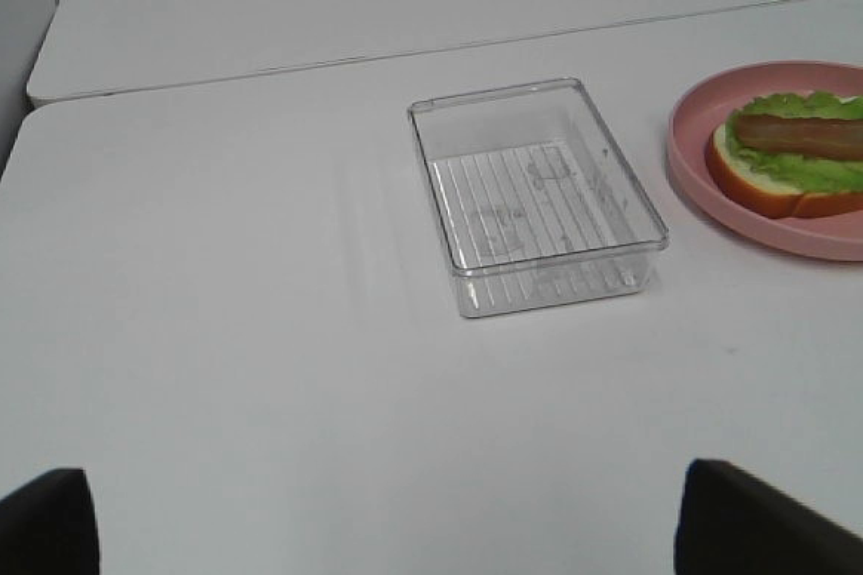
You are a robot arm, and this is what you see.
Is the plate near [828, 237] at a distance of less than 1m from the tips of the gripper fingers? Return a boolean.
True
